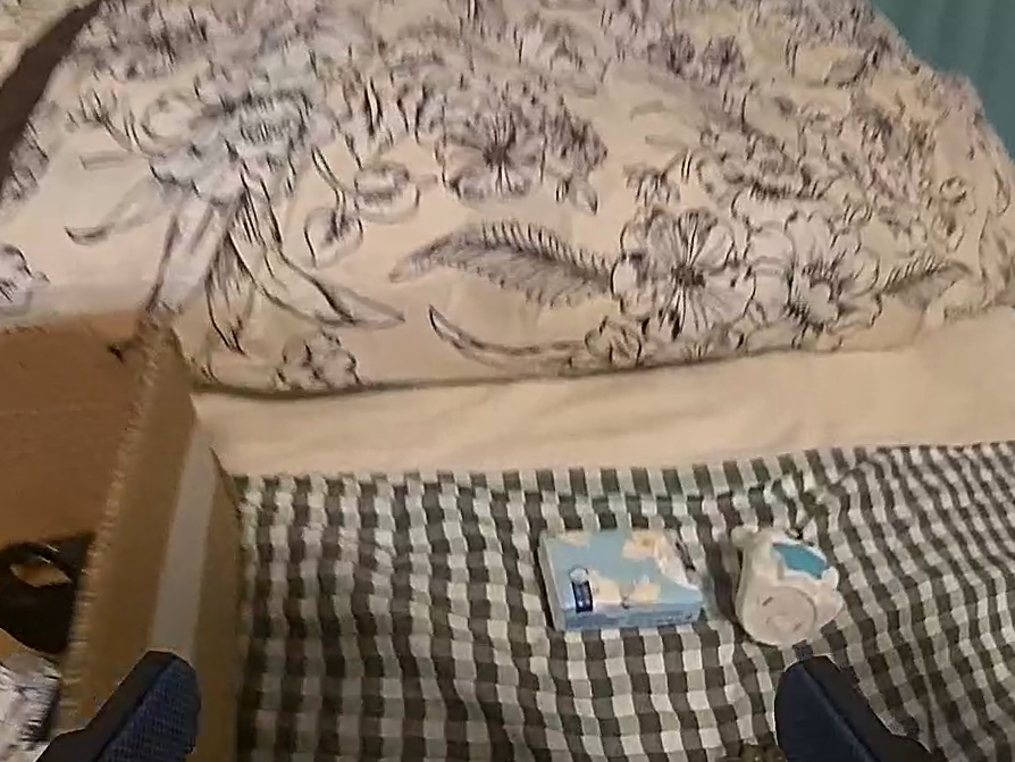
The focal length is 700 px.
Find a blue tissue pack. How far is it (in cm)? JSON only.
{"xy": [611, 576], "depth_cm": 32.7}
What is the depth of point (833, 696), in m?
0.092
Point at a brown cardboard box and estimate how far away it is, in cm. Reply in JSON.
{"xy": [5, 417], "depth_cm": 25.9}
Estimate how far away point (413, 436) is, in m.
0.423
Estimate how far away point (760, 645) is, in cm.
31.9
